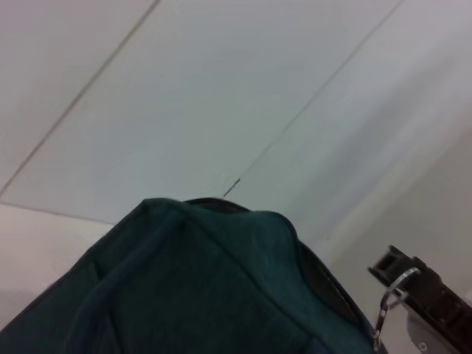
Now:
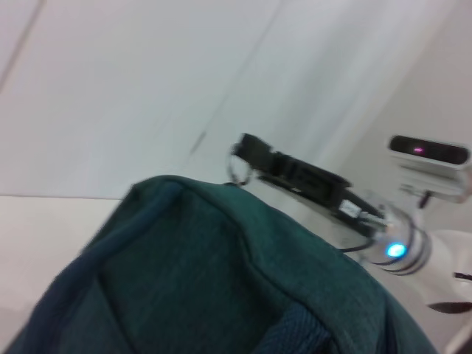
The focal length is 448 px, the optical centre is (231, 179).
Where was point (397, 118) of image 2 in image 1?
[424, 192]
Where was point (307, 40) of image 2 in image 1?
[347, 106]
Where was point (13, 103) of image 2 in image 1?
[66, 127]
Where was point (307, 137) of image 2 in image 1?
[332, 197]
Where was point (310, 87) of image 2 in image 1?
[342, 150]
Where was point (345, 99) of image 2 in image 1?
[375, 166]
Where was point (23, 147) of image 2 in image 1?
[65, 168]
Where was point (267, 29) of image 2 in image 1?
[310, 92]
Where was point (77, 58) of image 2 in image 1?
[132, 95]
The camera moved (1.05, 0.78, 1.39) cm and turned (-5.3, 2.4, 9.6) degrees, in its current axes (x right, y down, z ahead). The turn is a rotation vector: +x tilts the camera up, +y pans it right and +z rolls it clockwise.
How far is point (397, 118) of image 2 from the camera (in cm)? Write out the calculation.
Same point in image 1: (424, 192)
Lens distortion: small
Corrected for the turn = (424, 192) rotated by (5.3, -2.4, -9.6) degrees = (399, 120)
Parallax in x = 399 - 397 = 2 px, too small to triangulate
Depth by eye ≈ 170.5 cm
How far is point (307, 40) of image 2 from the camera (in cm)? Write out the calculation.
Same point in image 1: (347, 106)
Lens distortion: small
Corrected for the turn = (347, 106) rotated by (5.3, -2.4, -9.6) degrees = (312, 47)
Parallax in y = 47 - 40 = 7 px, too small to triangulate
Depth by eye ≈ 84.8 cm
